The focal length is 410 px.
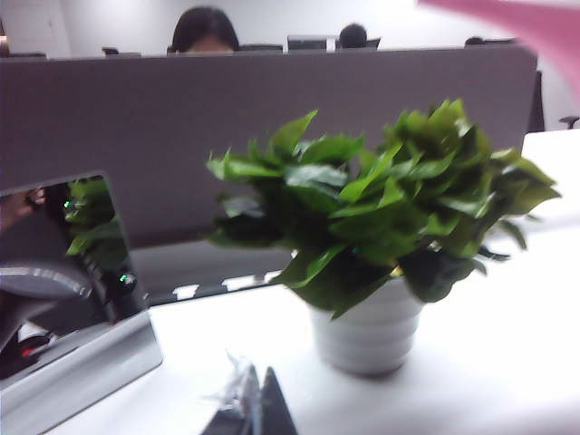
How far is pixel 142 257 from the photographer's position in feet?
2.22

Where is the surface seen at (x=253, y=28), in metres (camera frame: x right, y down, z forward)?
(-0.541, -2.310, 5.017)

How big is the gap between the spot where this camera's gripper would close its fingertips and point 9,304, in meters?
0.20

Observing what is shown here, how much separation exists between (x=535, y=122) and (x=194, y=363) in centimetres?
240.6

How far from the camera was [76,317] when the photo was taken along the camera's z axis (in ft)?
1.41

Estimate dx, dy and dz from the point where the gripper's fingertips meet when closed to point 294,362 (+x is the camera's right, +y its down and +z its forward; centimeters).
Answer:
(0.5, 13.3, 39.6)

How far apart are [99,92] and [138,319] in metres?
0.34

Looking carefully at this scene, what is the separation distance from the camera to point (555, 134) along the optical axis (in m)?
1.70

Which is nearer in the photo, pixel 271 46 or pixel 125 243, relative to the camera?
pixel 125 243

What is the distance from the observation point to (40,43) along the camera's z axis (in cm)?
640.3

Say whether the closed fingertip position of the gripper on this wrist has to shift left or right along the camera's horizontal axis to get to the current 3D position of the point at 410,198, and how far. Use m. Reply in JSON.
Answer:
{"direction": "right", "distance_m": 0.087}

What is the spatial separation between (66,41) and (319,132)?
7421mm

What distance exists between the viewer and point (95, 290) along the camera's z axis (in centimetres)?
43.6

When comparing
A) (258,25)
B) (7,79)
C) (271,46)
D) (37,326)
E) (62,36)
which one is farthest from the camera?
(62,36)

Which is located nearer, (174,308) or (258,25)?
(174,308)

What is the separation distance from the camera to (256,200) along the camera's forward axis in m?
0.38

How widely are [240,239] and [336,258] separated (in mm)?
84

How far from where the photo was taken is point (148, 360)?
1.589 feet

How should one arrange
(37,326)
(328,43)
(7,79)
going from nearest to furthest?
1. (37,326)
2. (7,79)
3. (328,43)

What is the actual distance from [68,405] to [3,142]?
38.9cm

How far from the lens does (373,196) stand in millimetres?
293

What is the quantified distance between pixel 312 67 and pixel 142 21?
5.80 m

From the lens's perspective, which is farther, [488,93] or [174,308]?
[488,93]

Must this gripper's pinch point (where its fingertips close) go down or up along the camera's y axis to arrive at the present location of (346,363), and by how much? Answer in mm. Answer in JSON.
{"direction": "down", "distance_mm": 123}

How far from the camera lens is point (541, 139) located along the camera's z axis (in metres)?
1.62

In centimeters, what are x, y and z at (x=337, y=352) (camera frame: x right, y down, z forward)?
(4.4, 14.8, 45.4)

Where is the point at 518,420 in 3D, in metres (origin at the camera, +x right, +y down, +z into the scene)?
(0.213, 0.194, 0.398)
